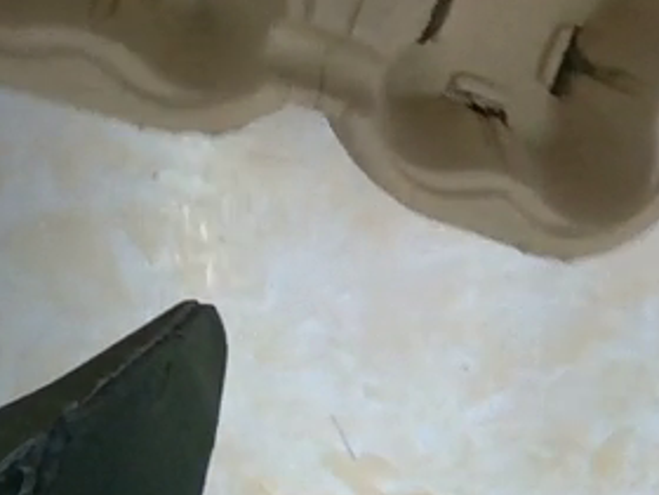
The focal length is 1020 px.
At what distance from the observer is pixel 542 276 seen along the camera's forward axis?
1.180 feet

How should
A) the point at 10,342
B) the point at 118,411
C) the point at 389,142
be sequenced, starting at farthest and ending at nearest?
the point at 10,342 > the point at 389,142 > the point at 118,411

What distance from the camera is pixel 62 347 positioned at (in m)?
0.337

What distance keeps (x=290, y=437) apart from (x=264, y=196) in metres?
0.087

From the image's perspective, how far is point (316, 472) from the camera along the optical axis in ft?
1.207

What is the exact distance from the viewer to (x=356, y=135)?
256mm

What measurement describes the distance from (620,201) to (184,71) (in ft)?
0.403

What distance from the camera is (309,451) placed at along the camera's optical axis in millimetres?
365

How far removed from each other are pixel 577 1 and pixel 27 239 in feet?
0.594

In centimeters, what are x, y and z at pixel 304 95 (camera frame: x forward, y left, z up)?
(25.2, 0.5, 3.7)

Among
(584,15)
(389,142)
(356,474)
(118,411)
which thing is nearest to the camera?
(118,411)

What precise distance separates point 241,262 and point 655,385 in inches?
6.61

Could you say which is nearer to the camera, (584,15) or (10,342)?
(584,15)

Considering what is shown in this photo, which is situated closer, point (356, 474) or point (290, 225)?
point (290, 225)

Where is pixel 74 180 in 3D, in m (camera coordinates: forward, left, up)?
(0.320, 0.075, 0.021)

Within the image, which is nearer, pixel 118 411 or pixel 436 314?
pixel 118 411

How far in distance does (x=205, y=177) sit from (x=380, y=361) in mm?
89

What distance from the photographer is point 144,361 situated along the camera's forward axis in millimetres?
122

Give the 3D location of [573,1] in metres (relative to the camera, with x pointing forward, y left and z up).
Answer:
(0.295, -0.073, 0.074)

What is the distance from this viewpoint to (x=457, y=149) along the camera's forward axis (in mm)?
272

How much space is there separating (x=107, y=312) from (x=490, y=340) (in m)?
0.131

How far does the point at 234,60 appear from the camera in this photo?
0.822ft

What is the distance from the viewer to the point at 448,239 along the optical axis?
13.72 inches
